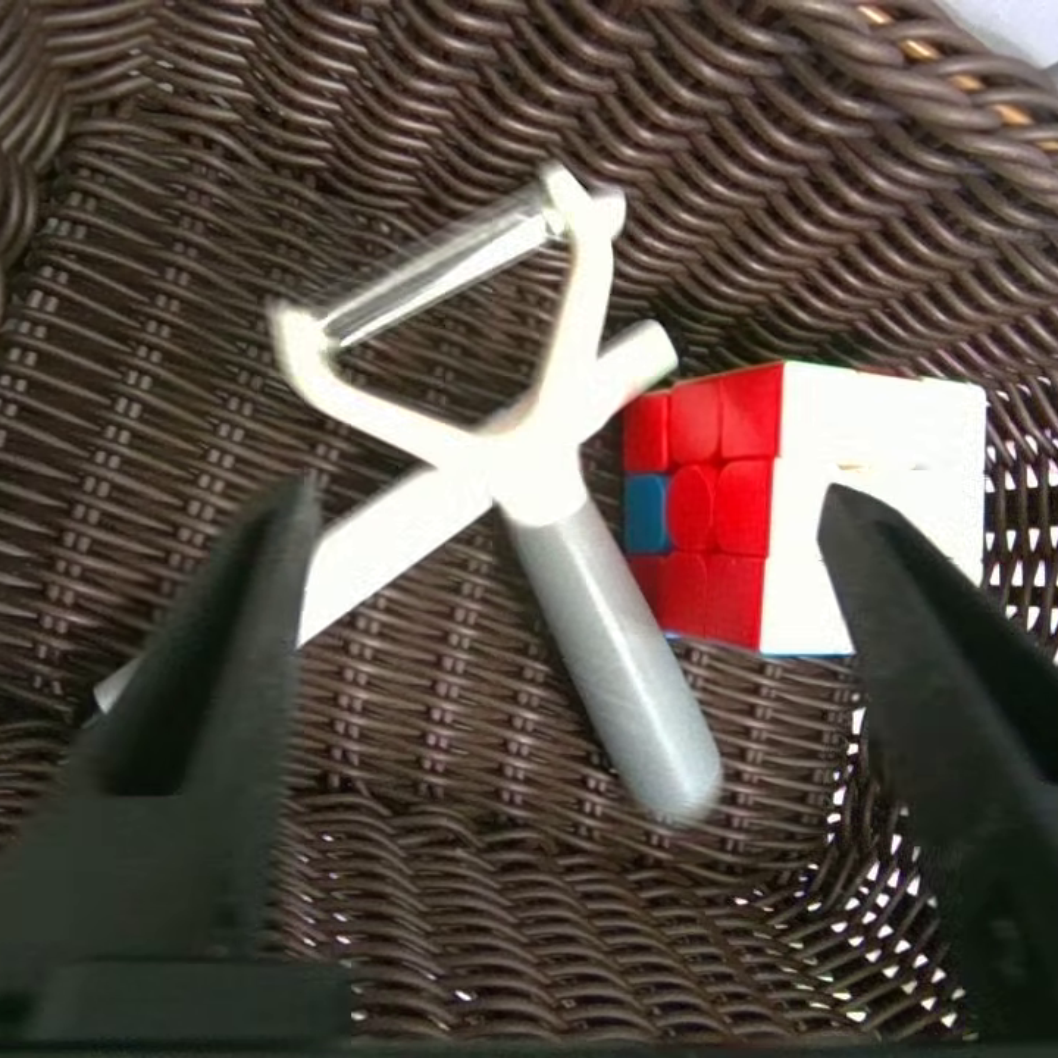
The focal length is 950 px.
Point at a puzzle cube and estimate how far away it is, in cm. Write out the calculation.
Pixel: (757, 435)
Endpoints: (804, 363), (804, 653)
Size in the image = 653 - 363 = 290 px
Physical size ≈ 5.6 cm
Distance = focal length · physical size / size in the image = 950 · 5.6 / 290 = 18.3 cm
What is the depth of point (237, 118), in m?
0.199
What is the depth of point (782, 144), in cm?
16.9
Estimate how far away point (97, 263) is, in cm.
19.4
